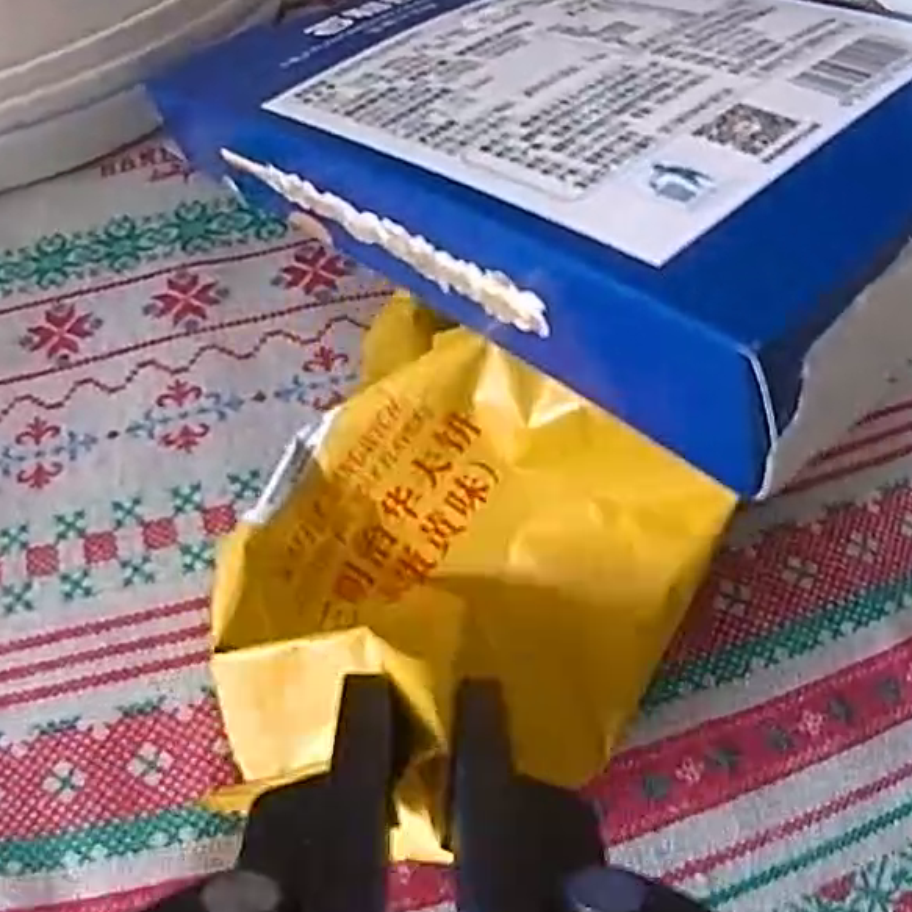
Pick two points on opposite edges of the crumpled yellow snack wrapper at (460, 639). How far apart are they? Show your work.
Physical span ≈ 6.1 cm
Edges: (249, 512), (622, 736)
Span in the image = √((622 - 249)² + (736 - 512)²) = 435 px
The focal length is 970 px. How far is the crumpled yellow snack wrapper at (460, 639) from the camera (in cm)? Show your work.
Distance = focal length × physical span / span in the image = 970 × 6.1 / 435 = 13.6 cm
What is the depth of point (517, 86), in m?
0.139
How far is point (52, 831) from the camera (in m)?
0.136
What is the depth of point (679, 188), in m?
0.108
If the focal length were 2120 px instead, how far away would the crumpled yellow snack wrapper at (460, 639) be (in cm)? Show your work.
Distance = focal length × physical span / span in the image = 2120 × 6.1 / 435 = 29.7 cm
